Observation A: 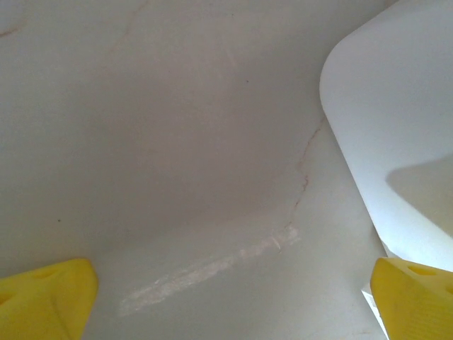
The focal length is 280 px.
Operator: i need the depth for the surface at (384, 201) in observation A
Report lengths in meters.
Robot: 0.11
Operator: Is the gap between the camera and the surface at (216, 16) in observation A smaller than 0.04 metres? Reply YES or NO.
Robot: NO.
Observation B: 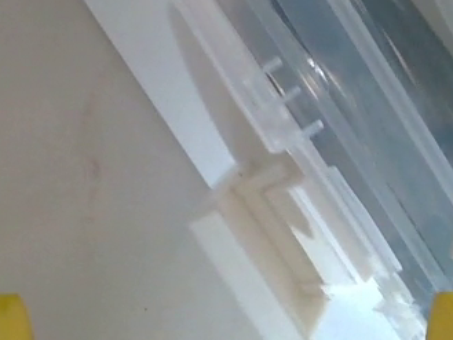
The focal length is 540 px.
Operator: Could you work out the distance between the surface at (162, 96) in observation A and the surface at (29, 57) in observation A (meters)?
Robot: 0.04
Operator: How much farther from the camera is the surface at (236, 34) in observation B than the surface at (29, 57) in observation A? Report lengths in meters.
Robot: 0.06
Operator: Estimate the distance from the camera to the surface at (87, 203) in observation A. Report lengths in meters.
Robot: 0.09
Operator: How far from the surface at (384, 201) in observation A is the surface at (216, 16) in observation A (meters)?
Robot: 0.09
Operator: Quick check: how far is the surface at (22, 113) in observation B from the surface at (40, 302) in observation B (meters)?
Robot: 0.06
